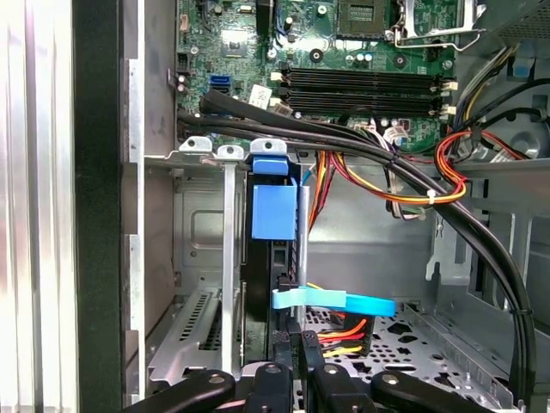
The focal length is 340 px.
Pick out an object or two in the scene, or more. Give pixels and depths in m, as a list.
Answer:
- disk (273, 211): 0.164 m
- metal cage (206, 258): 0.320 m

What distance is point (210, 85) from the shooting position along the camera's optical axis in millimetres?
291

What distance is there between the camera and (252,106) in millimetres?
229

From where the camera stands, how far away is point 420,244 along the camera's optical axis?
1.092 ft

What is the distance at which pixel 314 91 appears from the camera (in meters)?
0.29

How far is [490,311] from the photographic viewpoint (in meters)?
0.25

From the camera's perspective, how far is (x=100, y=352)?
0.15m

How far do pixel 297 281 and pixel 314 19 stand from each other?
23.5 centimetres

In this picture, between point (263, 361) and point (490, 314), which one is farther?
point (490, 314)

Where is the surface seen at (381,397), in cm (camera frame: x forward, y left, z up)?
(10.4, -3.3, -5.8)

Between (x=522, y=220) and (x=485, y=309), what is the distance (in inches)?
3.03

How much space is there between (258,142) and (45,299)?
0.947 feet

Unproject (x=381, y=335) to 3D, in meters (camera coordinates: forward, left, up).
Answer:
(0.273, -0.086, -0.101)

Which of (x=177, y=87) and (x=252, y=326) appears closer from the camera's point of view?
(x=252, y=326)

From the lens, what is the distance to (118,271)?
146mm

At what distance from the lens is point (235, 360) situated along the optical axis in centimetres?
17.5

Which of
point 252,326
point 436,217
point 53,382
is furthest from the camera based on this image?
point 53,382

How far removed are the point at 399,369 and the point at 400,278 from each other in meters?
0.13
